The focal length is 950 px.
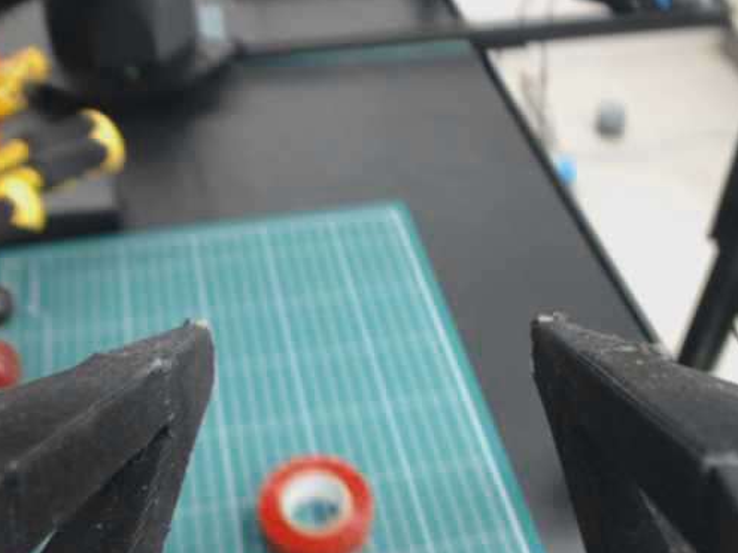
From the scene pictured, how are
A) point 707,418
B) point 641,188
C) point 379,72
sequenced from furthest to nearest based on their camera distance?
point 641,188, point 379,72, point 707,418

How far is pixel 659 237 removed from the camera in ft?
6.077

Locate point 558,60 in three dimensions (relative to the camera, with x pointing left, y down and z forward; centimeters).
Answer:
(-46.4, -53.0, 232.5)

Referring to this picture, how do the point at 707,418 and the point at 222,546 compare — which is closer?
the point at 707,418

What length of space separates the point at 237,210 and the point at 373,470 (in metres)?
0.250

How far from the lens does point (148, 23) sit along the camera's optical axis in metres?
0.789

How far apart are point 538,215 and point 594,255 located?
5.6 centimetres

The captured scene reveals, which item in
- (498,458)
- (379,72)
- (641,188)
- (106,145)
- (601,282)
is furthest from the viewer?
(641,188)

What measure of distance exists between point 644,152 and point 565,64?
370 millimetres

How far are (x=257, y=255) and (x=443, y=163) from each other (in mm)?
179

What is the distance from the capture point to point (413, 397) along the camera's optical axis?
0.576 metres

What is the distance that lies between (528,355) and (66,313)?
30.0 cm

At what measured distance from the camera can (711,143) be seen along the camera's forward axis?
209.2 cm

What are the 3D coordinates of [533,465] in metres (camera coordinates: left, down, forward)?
(-0.095, 0.109, 0.543)

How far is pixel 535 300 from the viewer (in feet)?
2.104

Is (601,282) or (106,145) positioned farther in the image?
(601,282)

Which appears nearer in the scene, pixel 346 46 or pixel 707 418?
pixel 707 418

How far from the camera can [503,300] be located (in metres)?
0.641

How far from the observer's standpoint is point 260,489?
526 mm

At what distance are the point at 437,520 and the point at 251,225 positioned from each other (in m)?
0.274

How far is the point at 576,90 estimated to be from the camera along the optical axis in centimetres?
223.1

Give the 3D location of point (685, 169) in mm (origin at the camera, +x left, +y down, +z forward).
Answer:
(-676, -230, 2018)

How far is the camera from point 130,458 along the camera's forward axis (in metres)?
0.126
